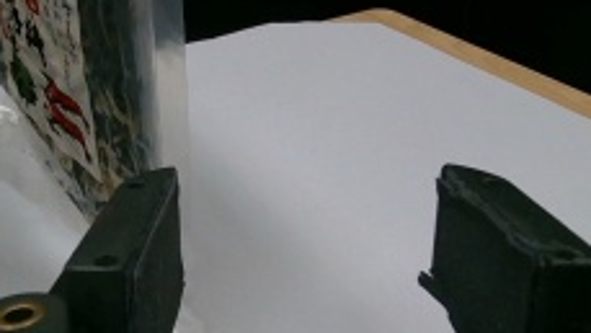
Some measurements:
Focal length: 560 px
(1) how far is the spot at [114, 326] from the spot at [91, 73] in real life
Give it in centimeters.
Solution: roughly 13.6 cm
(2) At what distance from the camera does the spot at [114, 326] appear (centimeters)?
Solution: roughly 7.0 cm
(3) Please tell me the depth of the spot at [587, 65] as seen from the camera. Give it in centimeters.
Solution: roughly 154.4 cm
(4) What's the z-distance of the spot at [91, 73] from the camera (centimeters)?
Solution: roughly 18.7 cm
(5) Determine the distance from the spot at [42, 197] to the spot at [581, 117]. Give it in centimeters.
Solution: roughly 43.2 cm
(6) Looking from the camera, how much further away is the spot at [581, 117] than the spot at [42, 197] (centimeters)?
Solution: roughly 9.3 cm
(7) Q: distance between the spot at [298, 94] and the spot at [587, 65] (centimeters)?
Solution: roughly 130.6 cm
